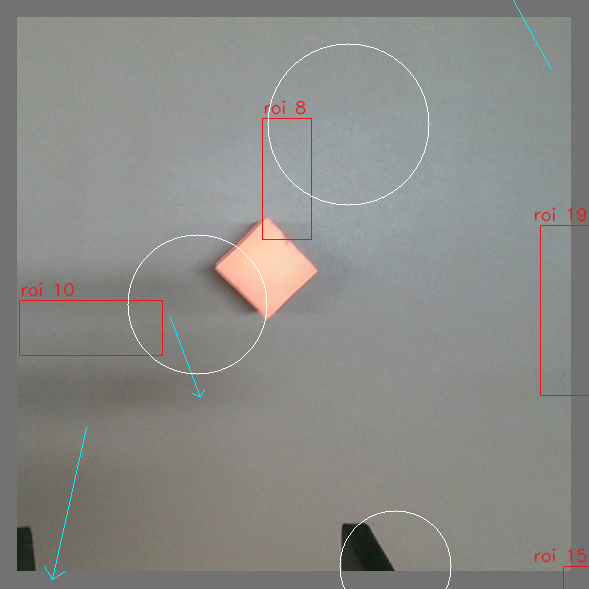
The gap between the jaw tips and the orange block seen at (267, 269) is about 31.5 centimeters.
